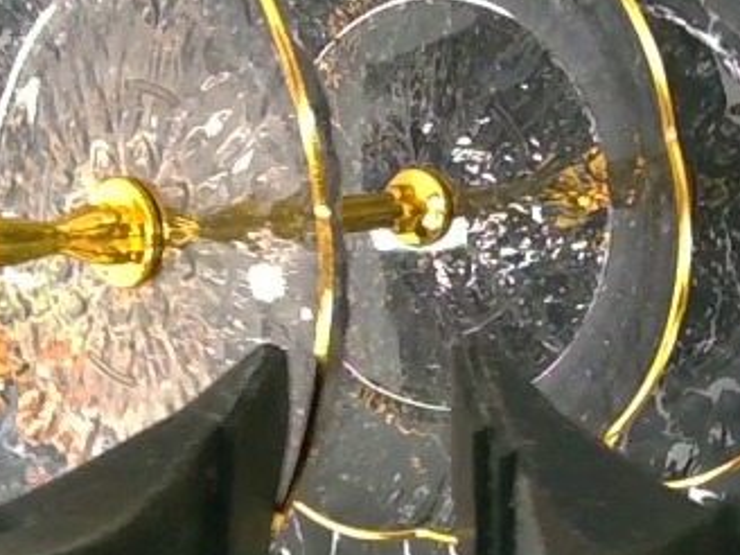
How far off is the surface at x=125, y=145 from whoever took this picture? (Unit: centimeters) 18.0 centimeters
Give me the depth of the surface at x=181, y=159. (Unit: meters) 0.170 meters
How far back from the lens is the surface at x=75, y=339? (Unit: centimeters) 19.3 centimeters
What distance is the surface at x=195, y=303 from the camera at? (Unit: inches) 6.8 inches
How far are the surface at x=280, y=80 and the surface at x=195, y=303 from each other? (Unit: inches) 2.0 inches
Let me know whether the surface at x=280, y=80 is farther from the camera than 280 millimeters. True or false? false
